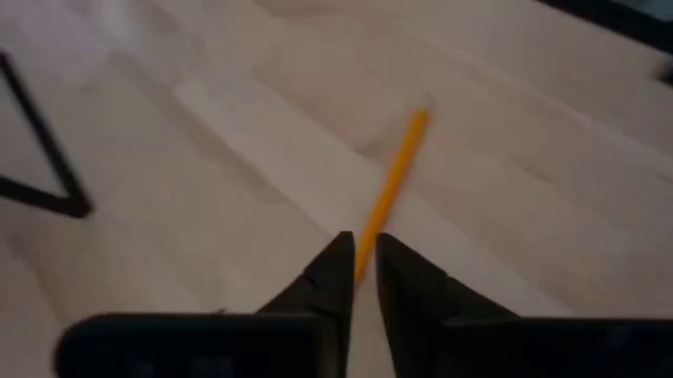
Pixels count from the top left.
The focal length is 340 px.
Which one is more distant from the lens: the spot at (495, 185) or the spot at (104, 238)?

the spot at (104, 238)

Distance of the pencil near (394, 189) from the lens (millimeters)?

~187 millimeters

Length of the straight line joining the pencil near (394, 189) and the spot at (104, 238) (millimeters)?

~180 millimeters

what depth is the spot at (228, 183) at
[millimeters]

~208 millimeters

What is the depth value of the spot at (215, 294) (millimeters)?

~183 millimeters

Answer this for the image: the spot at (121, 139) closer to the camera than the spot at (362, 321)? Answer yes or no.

no

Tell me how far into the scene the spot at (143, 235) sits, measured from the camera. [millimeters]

~205 millimeters

